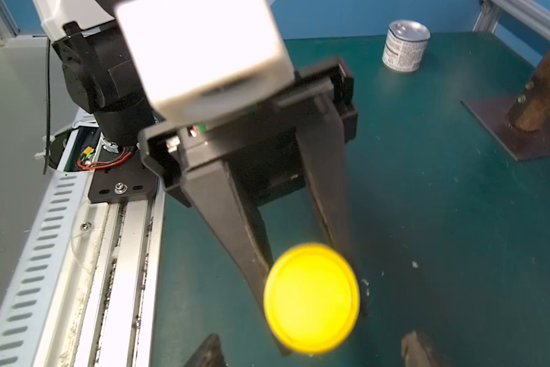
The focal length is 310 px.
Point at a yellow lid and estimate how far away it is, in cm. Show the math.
Pixel: (312, 295)
Endpoints: (264, 298), (359, 298)
Apparent size = 359 − 264 = 95 px
True size ≈ 3.3 cm
Distance = focal length × true size ÷ apparent size = 310 × 3.3 ÷ 95 = 10.8 cm
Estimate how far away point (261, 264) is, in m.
0.134
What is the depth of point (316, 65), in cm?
15.2
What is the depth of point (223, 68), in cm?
6.3
